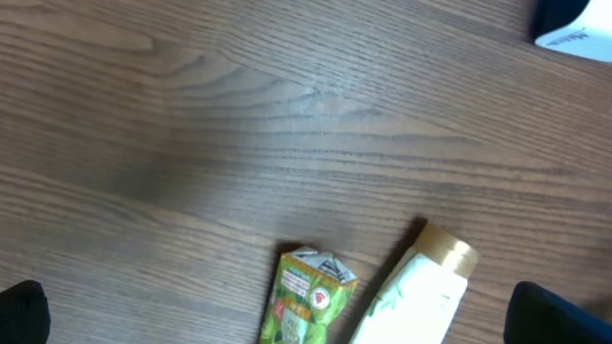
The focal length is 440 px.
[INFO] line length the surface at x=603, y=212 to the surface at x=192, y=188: 378 mm.
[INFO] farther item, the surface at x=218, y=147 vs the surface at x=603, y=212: The surface at x=603, y=212.
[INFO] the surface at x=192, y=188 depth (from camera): 340 mm.
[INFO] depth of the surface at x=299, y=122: 350 mm.
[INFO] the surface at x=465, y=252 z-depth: 354 mm.
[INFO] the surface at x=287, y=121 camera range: 347 mm.
